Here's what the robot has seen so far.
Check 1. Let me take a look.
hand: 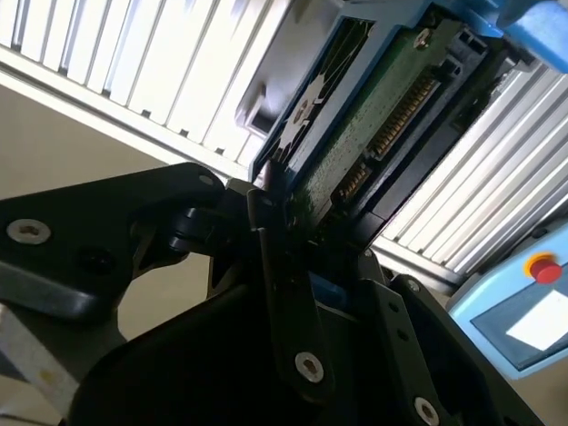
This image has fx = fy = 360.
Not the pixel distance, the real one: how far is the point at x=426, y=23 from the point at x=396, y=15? 1.5 centimetres
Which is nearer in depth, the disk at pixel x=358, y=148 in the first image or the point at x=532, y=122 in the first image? The disk at pixel x=358, y=148 in the first image
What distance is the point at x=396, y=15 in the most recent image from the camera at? 11.5 centimetres
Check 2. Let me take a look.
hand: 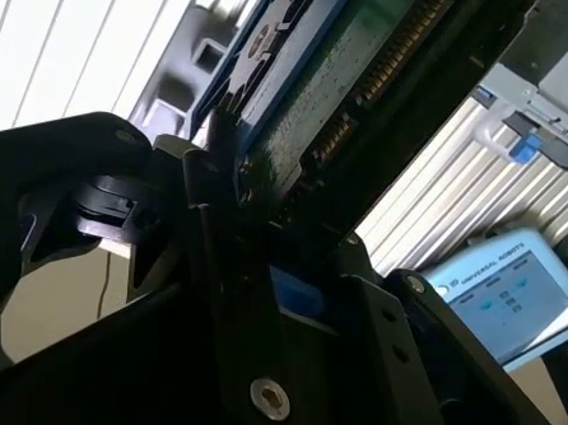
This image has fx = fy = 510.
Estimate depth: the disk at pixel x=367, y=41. 10.4 centimetres
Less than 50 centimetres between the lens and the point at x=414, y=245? No
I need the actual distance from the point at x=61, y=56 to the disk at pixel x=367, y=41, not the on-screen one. 41.8 centimetres
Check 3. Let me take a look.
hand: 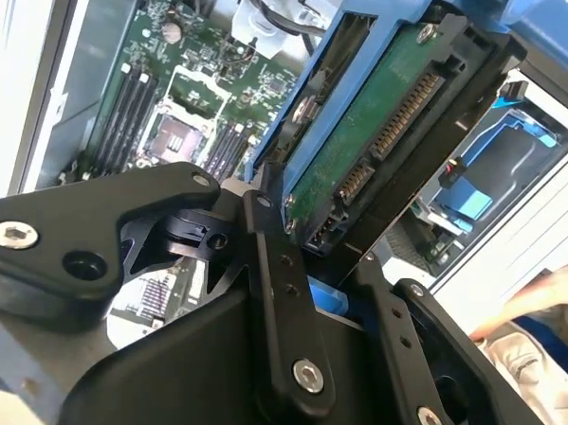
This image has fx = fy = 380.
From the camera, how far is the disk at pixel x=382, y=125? 10.0 centimetres
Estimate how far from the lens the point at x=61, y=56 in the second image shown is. 44.0 centimetres
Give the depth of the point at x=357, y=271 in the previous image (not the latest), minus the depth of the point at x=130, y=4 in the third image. -26.0 centimetres
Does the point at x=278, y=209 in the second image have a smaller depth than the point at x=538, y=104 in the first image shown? Yes
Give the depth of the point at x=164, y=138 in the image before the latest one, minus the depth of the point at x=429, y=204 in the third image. -25.0 centimetres
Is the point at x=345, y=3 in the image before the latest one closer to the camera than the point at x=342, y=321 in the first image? No
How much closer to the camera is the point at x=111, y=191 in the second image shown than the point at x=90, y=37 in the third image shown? 20.0 centimetres
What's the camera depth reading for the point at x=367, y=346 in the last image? 9.2 centimetres
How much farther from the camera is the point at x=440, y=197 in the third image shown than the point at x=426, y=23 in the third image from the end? 29.1 centimetres
